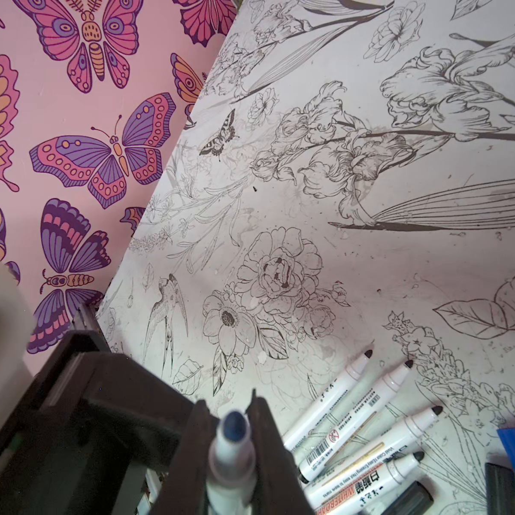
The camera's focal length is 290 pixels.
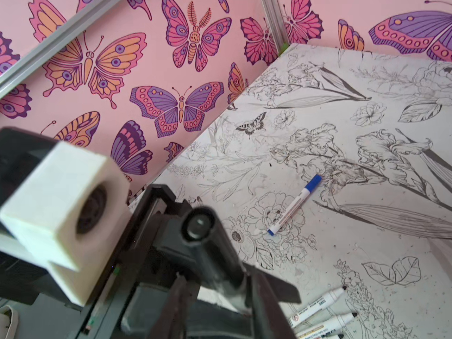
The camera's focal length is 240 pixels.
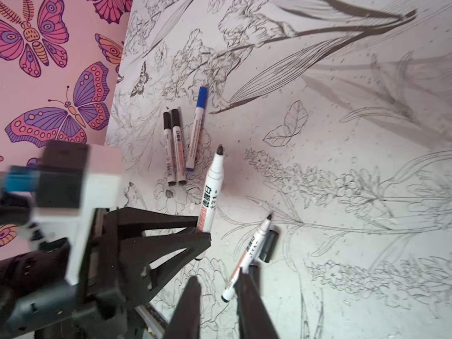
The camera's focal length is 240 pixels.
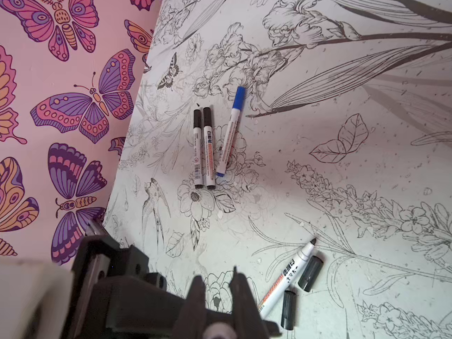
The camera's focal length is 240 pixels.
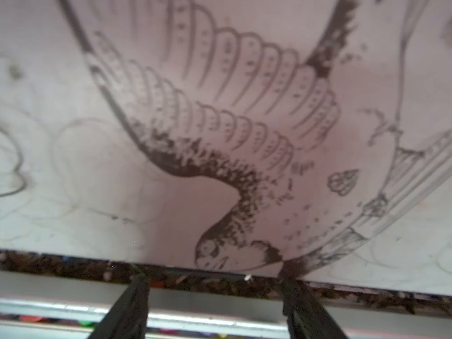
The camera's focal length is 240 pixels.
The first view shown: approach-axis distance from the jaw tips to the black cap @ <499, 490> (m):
0.026
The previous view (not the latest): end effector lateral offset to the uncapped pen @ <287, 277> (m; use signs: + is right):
0.082
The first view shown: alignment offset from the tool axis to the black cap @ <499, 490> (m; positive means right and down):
[0.155, 0.100]
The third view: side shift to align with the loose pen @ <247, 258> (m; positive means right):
0.040
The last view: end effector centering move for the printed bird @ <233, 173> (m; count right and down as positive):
[0.005, -0.054]
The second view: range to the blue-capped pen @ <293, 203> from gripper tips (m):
0.364
